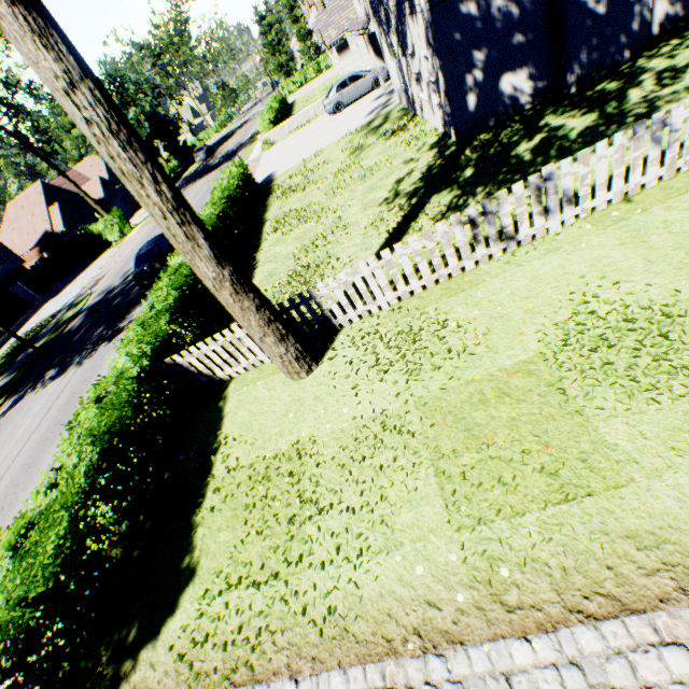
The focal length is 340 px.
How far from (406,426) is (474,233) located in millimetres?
3802

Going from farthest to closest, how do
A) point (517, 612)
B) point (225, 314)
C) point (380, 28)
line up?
1. point (380, 28)
2. point (225, 314)
3. point (517, 612)

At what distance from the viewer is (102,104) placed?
4.14 m

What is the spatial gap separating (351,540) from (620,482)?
3174 mm

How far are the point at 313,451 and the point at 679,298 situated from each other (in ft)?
18.7

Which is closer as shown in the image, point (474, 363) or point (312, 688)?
point (312, 688)

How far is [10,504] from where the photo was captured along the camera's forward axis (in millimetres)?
9500

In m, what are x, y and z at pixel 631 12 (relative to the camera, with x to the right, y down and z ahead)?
(7.48, -8.65, 8.98)

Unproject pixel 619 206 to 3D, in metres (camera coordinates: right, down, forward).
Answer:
(4.98, -2.51, 6.24)

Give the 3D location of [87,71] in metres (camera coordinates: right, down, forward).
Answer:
(-2.99, -3.18, 4.01)

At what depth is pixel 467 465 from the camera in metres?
4.48

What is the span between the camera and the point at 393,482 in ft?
15.6

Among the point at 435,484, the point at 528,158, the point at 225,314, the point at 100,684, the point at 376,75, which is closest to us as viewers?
the point at 435,484

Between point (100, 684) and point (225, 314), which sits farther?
point (225, 314)

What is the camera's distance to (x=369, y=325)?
23.7ft

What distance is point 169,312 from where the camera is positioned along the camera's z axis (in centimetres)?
898

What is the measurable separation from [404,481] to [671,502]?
109 inches

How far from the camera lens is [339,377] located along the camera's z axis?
670 centimetres

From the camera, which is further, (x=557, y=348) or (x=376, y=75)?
(x=376, y=75)

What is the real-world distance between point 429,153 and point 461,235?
738cm

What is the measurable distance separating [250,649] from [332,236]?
1015cm

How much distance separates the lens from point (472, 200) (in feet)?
28.2

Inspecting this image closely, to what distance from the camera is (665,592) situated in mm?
3002
